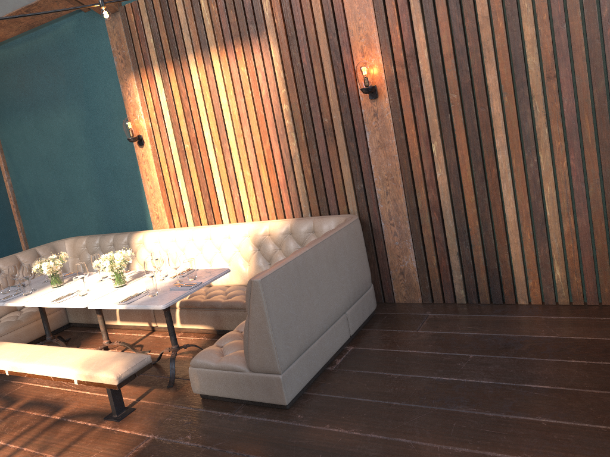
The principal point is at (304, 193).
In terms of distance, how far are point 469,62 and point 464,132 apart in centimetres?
53

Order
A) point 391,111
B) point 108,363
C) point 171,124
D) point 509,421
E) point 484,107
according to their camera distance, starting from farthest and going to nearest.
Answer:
point 171,124
point 391,111
point 484,107
point 108,363
point 509,421

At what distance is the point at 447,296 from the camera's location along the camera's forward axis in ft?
14.5

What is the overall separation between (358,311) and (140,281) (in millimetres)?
1818

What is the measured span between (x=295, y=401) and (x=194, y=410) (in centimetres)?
69

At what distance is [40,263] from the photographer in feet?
15.5

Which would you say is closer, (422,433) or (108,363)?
(422,433)

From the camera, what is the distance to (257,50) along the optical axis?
4796 millimetres

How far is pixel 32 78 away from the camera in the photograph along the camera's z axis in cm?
649

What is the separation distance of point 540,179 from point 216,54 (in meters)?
3.07

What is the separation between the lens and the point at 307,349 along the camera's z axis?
3.48 m

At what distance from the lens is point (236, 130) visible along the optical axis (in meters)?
5.10

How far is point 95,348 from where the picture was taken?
496cm

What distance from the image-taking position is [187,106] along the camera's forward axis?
532 centimetres

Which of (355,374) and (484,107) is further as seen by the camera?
(484,107)

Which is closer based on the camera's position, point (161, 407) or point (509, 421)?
point (509, 421)

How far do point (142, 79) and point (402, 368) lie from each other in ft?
12.8

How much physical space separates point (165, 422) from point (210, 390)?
1.10ft

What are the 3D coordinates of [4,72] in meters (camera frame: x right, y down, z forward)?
(-3.84, -1.54, 6.74)

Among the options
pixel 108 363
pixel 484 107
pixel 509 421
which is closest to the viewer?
pixel 509 421

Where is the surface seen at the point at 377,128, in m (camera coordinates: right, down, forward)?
(0.61, -0.54, 4.41)

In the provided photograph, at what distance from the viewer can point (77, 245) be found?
6.29 meters

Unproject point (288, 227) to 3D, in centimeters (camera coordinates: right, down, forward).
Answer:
(-15, 32, 482)
